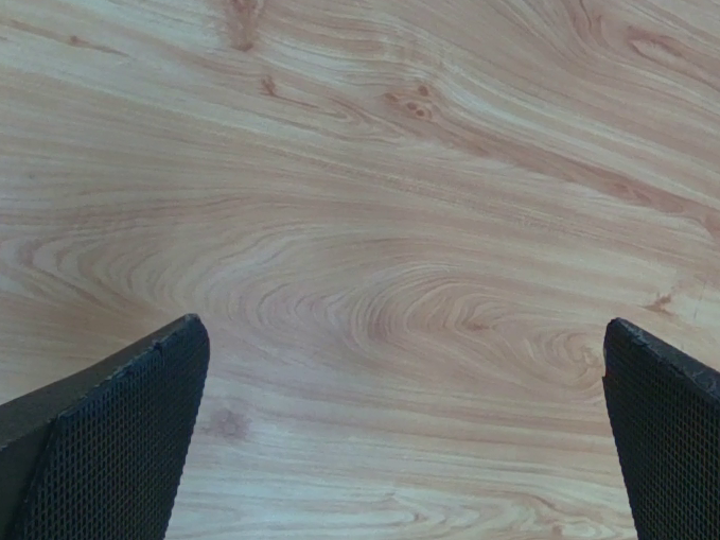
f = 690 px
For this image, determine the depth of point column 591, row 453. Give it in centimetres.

36.9

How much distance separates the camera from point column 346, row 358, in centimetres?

30.6

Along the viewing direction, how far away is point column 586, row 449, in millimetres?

367

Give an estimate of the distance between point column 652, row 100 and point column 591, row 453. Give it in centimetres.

21.4

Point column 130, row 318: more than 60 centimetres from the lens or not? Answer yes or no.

No

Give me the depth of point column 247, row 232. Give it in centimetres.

28.9

